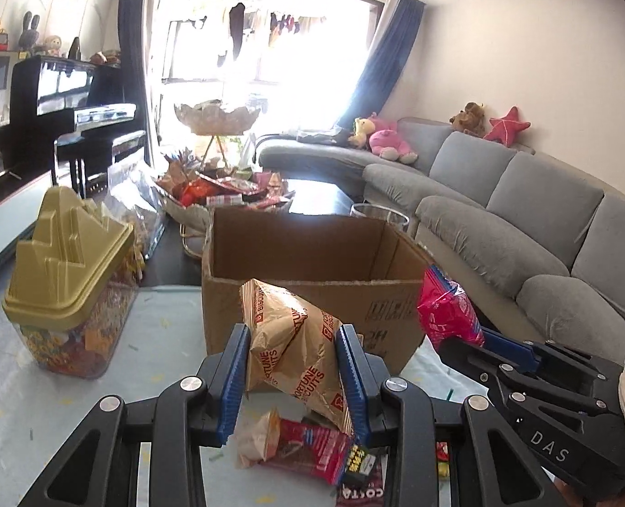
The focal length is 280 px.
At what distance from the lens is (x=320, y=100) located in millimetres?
3367

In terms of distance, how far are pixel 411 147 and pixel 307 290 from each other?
7.928 feet

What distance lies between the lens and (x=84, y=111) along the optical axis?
1.010 meters

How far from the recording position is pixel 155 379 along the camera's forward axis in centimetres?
24.8

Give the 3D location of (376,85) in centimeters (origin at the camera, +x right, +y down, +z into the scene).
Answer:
(66.9, -167.5, 240.4)

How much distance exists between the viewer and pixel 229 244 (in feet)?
1.064

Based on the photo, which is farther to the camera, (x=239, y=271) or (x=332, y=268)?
(x=332, y=268)

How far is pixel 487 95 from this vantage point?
5.452 feet

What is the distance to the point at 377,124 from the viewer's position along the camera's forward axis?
241.6 cm

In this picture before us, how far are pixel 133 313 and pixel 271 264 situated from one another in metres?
0.206

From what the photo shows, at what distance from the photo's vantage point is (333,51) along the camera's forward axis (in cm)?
275.2

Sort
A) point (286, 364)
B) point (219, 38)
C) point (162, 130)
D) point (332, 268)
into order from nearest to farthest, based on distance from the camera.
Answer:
point (286, 364), point (332, 268), point (219, 38), point (162, 130)

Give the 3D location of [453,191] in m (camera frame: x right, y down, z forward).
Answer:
(0.913, -0.399, 1.621)

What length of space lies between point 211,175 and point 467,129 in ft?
6.637

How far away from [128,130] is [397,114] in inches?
101.37

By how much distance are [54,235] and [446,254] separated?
1.277m

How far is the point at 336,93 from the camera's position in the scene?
3.186 m

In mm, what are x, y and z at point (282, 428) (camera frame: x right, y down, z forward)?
(-25, 164, 226)

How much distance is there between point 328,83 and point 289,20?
39.34 inches

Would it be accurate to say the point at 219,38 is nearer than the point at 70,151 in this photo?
No

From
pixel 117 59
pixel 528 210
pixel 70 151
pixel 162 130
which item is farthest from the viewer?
pixel 162 130

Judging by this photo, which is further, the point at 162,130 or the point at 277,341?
the point at 162,130

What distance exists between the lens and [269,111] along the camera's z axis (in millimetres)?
3749
